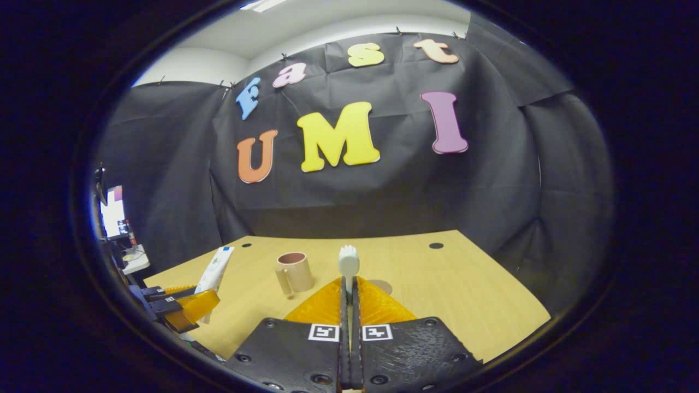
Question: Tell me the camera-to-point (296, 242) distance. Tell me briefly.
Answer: About 766mm.

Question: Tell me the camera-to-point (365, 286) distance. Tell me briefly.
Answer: About 126mm.

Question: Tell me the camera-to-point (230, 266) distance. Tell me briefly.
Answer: About 479mm.

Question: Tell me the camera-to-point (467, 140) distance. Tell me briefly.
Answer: About 532mm.

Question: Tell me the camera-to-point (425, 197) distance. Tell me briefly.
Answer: About 639mm.

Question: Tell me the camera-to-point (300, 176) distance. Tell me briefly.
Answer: About 780mm.

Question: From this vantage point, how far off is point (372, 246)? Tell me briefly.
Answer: 620mm.

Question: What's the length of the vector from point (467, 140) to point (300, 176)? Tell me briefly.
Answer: roughly 744mm

